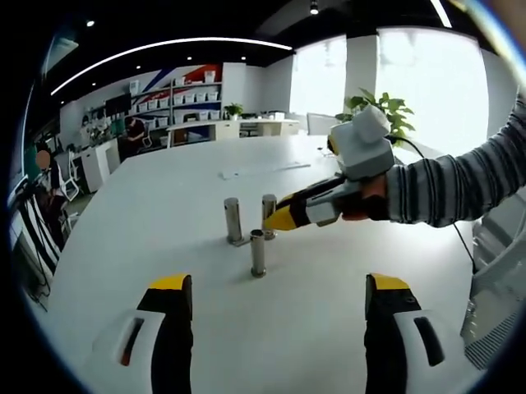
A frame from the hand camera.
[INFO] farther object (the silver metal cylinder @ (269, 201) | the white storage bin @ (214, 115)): the white storage bin
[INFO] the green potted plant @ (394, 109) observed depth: 58.1 cm
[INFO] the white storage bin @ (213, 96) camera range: 410.2 cm
